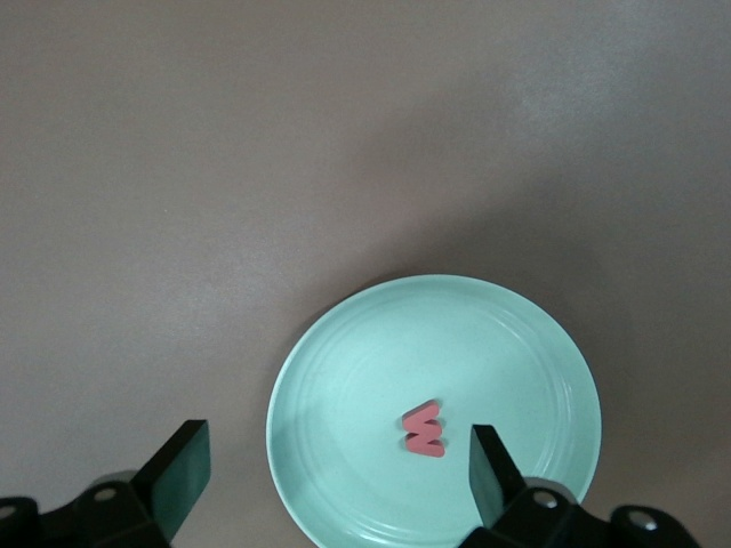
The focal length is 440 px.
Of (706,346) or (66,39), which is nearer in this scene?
(66,39)

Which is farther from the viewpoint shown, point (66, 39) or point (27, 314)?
point (27, 314)

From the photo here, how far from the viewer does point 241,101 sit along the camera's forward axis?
0.263 m

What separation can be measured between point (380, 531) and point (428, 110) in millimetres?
270

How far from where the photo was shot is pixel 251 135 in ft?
0.870

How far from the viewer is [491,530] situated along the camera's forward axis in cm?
8.8

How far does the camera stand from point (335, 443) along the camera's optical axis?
286 millimetres

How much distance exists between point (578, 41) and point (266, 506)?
35.3 cm

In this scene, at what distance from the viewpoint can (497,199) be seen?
0.270 m

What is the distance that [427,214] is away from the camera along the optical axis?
0.271m

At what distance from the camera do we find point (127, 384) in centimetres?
28.6

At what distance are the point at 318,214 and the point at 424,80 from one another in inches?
3.98

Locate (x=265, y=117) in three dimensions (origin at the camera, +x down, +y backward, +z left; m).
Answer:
(-0.097, -0.264, 0.062)

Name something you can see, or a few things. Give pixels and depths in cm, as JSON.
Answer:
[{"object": "green plate", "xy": [343, 377], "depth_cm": 28.0}]

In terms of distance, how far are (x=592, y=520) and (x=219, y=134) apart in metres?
0.259

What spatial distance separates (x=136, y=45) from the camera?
259 millimetres

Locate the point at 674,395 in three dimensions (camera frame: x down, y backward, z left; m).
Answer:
(0.076, -0.286, -0.199)
